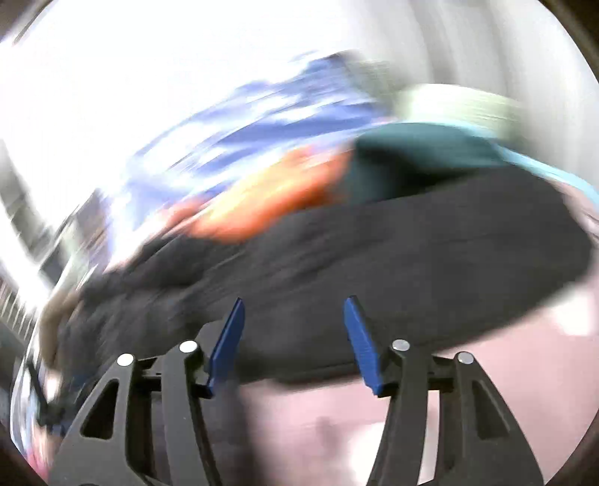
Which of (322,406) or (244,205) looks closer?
(322,406)

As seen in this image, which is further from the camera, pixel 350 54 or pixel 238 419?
pixel 350 54

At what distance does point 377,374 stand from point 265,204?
232 millimetres

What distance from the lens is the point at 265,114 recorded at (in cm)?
88.3

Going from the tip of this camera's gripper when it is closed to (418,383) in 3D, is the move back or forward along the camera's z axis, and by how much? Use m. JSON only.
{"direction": "back", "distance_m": 0.076}

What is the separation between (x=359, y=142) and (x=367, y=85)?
906 millimetres

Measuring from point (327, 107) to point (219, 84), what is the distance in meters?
0.574

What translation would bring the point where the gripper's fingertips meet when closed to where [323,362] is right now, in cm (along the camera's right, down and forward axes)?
(1.7, 4.3, 0.7)

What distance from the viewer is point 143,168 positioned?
928 mm

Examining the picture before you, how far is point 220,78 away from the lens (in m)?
0.911

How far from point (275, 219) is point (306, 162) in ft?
0.343

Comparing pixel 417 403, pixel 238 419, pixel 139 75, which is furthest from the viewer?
pixel 139 75

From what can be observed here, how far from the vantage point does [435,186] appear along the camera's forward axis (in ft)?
0.669

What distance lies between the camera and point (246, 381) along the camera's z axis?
0.148 meters

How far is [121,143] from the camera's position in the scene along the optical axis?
952mm

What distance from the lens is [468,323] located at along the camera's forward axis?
0.114 metres

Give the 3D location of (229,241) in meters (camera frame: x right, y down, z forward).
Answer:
(-0.074, -0.001, 0.250)

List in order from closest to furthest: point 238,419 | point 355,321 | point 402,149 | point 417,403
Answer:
point 417,403 < point 355,321 < point 238,419 < point 402,149

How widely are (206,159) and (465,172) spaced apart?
3.224ft

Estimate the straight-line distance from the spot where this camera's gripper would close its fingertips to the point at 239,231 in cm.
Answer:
15.0

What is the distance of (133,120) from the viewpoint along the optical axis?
915 mm

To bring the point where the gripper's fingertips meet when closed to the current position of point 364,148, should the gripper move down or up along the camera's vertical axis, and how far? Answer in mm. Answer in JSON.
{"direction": "up", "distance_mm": 139}

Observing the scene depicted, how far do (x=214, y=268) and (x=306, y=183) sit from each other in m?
0.141

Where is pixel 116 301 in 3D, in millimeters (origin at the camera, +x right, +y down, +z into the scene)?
(-252, 83, 241)

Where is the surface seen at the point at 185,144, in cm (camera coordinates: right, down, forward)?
(-51.5, -45.4, 91.0)

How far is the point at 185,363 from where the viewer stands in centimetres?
6.4
